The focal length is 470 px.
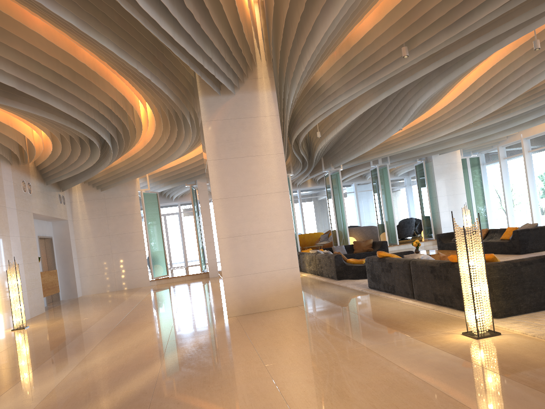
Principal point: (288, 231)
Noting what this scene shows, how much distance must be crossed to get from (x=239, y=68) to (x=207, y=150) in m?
1.37

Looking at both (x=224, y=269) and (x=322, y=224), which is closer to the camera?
(x=224, y=269)

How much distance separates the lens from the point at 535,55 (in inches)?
331

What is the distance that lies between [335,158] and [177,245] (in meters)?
10.4

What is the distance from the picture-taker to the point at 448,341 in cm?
438

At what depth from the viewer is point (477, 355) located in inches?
152

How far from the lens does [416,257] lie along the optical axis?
23.3ft

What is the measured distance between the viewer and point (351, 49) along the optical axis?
297 inches

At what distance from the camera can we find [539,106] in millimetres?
12767

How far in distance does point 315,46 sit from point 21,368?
5369mm

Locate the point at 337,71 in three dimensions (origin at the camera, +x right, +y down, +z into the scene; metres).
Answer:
(0.83, -2.74, 8.07)

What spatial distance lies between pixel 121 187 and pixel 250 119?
34.3 feet

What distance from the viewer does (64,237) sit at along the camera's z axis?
15666 millimetres

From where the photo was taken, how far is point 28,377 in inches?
202

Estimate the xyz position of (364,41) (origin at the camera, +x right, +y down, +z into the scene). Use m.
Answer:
(1.15, -2.88, 7.14)

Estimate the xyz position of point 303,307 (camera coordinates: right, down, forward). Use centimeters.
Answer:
(23, 120, 753)

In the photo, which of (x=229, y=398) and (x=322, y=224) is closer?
(x=229, y=398)

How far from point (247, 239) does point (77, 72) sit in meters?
3.53

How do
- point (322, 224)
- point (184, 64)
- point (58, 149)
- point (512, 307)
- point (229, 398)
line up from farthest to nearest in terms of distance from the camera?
point (322, 224), point (58, 149), point (184, 64), point (512, 307), point (229, 398)

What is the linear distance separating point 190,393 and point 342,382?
125 centimetres

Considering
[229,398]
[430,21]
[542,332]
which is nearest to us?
[229,398]

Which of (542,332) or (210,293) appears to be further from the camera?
(210,293)

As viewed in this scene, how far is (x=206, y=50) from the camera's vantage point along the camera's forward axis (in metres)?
5.98
